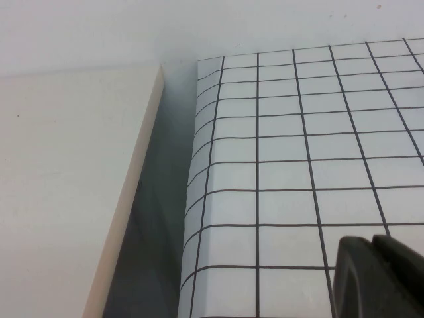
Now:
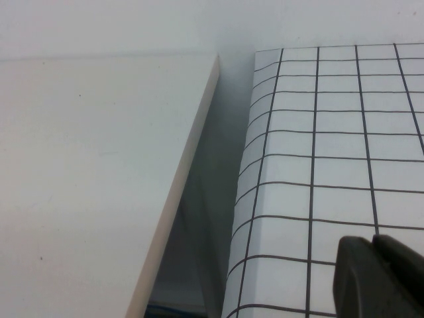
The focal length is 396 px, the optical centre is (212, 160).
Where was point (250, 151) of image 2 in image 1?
[197, 161]
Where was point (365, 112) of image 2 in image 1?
[304, 114]
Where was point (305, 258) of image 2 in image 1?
[253, 264]
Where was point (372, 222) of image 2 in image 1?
[315, 222]
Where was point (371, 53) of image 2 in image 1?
[308, 56]
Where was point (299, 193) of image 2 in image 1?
[245, 200]
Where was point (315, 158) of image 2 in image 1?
[259, 163]
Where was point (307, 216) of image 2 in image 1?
[254, 222]
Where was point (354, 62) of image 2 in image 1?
[292, 66]
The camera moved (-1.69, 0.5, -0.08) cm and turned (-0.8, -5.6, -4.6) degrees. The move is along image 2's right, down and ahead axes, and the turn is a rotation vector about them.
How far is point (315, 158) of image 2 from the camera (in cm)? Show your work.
In image 1: (259, 163)
Lens distortion: small
With the camera's turn undone = (259, 163) rotated by (0.8, 5.6, 4.6) degrees = (299, 163)
Disparity in x = 299 - 315 = -16 px
Pixels from centre = 299 - 212 = 87 px
Depth = (focal length × move right - pixels from centre × move ahead) / disparity = (396 × (-1.69) - 87 × (-0.08)) / (-16) = (-669.24 - (-6.96)) / (-16) = -662.28 / (-16) = 41.4 cm
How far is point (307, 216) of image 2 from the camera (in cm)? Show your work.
In image 1: (254, 222)
Lens distortion: small
With the camera's turn undone = (254, 222) rotated by (0.8, 5.6, 4.6) degrees = (289, 222)
Disparity in x = 289 - 307 = -18 px
Pixels from centre = 289 - 212 = 77 px
Depth = (focal length × move right - pixels from centre × move ahead) / disparity = (396 × (-1.69) - 77 × (-0.08)) / (-18) = (-669.24 - (-6.16)) / (-18) = -663.08 / (-18) = 36.8 cm
